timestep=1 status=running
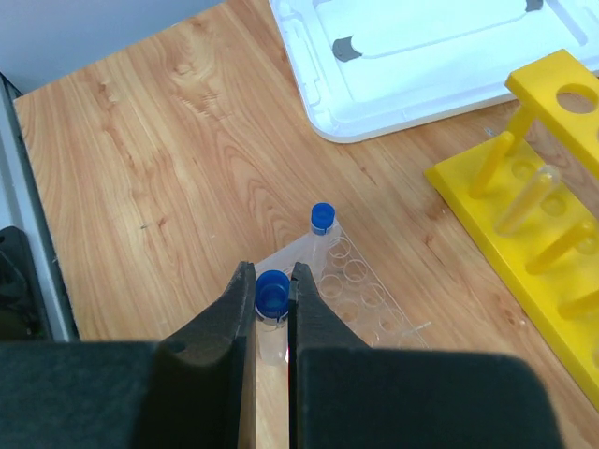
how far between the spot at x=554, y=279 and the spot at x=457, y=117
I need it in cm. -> Looks like 15.2 centimetres.
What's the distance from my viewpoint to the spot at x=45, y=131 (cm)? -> Its depth is about 38.0 centimetres.
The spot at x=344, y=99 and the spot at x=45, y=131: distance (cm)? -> My estimate is 28.6 centimetres.
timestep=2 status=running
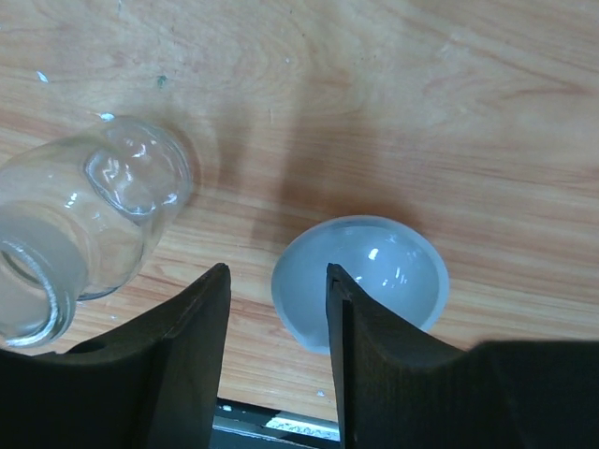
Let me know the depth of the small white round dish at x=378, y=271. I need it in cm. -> About 15.9 centimetres from the camera.
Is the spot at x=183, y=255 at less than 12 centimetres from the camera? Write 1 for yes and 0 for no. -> 0
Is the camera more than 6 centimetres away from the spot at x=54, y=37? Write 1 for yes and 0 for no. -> 1
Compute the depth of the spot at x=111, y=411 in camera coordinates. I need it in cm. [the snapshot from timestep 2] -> The spot at x=111, y=411 sits about 5.3 centimetres away.
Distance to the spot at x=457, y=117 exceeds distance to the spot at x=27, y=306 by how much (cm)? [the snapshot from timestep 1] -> Depth difference is 4.7 centimetres.
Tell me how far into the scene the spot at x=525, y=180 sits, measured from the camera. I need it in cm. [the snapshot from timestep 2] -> I'd say 15.2 centimetres.
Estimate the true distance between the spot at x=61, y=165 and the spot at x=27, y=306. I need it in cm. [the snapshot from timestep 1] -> Somewhere around 13.5 centimetres.
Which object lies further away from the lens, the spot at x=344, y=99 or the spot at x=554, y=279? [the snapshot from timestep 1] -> That would be the spot at x=344, y=99.
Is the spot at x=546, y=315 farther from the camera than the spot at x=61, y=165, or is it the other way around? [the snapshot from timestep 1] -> The more distant is the spot at x=61, y=165.
